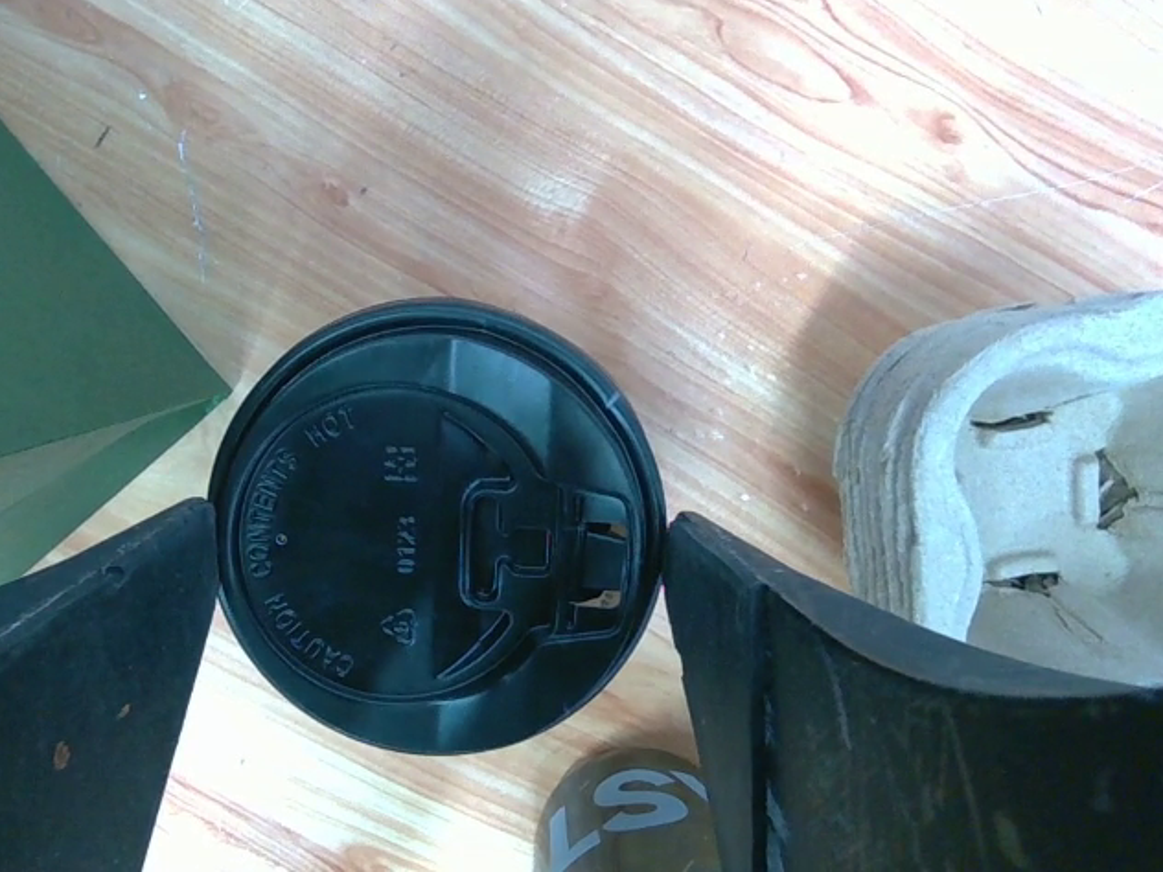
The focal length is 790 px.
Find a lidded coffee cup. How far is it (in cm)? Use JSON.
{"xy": [435, 560], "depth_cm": 14.0}
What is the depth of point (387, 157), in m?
0.235
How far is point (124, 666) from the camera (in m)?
0.111
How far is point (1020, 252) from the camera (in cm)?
23.7
